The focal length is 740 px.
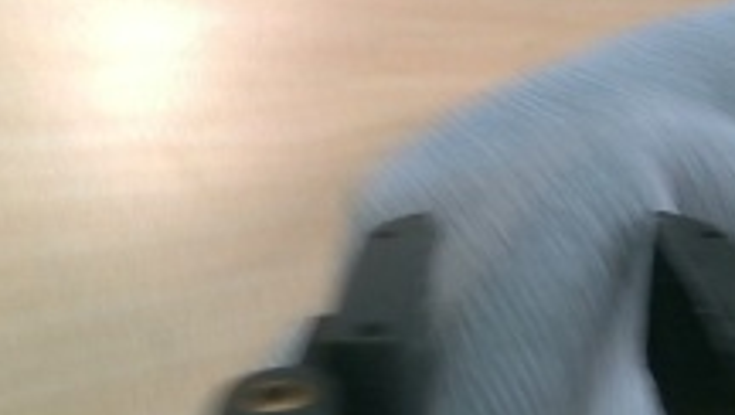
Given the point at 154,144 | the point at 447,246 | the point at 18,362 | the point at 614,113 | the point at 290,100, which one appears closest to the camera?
the point at 447,246

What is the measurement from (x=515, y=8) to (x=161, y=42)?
8.22 inches

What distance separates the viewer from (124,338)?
18.8 cm

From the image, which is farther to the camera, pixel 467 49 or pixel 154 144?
pixel 467 49

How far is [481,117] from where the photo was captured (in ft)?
0.492

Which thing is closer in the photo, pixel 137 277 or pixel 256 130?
pixel 137 277

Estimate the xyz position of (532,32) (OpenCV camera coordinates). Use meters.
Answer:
(0.090, -0.094, 0.393)

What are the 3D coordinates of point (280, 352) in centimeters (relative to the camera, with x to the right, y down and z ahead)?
(-2.2, 3.8, 19.9)

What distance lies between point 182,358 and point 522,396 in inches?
4.41

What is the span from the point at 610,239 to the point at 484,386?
0.102 feet

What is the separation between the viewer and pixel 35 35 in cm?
26.1

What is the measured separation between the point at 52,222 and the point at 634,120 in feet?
0.499

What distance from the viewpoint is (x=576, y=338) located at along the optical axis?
104 millimetres

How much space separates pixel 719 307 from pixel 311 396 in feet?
0.146

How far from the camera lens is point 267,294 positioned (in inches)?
8.30

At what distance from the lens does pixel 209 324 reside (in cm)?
19.8

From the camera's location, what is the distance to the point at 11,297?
18.8 centimetres

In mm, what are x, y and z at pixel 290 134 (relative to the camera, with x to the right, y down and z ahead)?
(-26, -25, 265)

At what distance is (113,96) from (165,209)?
2.02 inches

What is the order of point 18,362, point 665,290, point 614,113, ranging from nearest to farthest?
point 665,290 → point 614,113 → point 18,362

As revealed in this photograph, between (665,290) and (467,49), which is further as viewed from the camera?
(467,49)

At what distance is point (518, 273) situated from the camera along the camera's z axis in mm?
108

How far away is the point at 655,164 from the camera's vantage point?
12.7 centimetres
